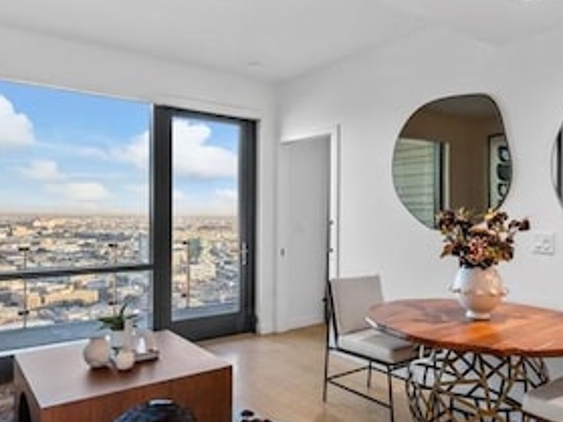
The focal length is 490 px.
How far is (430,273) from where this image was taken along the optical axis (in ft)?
11.6

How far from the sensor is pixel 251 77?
4.79m

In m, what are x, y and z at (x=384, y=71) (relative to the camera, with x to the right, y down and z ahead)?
(0.84, -1.12, 3.93)

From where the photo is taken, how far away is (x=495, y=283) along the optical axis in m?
2.47

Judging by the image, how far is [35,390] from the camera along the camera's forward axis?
7.74 feet

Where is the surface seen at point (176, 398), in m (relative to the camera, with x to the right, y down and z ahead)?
(-0.53, 0.97, 2.54)

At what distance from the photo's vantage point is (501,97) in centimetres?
310

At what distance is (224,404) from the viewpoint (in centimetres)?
268

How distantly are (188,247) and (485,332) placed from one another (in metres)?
2.99

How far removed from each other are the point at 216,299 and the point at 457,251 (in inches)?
114

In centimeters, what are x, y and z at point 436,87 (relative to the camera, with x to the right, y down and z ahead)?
(113, -89, 351)

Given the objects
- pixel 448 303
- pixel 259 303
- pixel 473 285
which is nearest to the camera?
pixel 473 285

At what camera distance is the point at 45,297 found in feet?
13.1

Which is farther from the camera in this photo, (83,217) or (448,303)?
(83,217)

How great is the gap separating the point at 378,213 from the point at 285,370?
1451 millimetres

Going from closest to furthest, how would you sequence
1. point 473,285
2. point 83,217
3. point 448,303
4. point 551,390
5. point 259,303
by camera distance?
point 551,390
point 473,285
point 448,303
point 83,217
point 259,303

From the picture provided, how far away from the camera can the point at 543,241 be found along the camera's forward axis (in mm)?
2872

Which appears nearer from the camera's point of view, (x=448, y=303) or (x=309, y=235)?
(x=448, y=303)

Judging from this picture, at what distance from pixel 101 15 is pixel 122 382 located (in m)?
2.37

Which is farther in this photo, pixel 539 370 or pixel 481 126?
pixel 481 126

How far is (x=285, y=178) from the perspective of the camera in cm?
502

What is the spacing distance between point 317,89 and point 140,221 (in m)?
2.00

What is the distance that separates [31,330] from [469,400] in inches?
128
